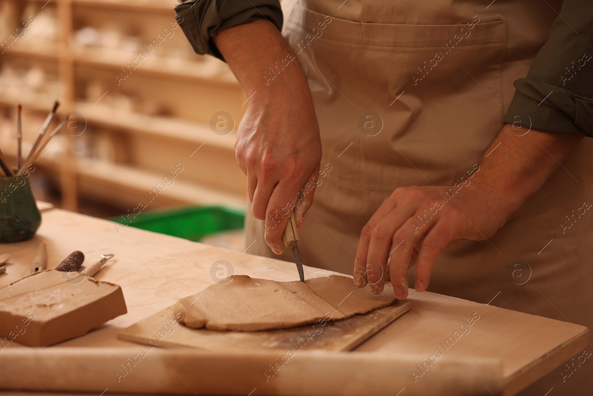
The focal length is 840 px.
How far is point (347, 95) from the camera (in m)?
1.120
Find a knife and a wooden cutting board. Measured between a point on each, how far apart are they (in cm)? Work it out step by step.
Knife: at (292, 243), depth ≈ 99.1 cm
Wooden cutting board: at (264, 339), depth ≈ 84.2 cm
Gap across the image ≈ 9.2 cm
Depth gap = 99.1 − 84.2 = 14.9 cm
Straight-line distance = √(gap across the image² + depth gap²) = √(9.2² + 14.9²) = 17.5 cm
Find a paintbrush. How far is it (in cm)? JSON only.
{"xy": [41, 132], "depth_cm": 110.7}
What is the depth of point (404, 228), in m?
0.914
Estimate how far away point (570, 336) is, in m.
0.855
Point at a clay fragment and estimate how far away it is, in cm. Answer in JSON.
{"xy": [277, 303], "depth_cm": 88.9}
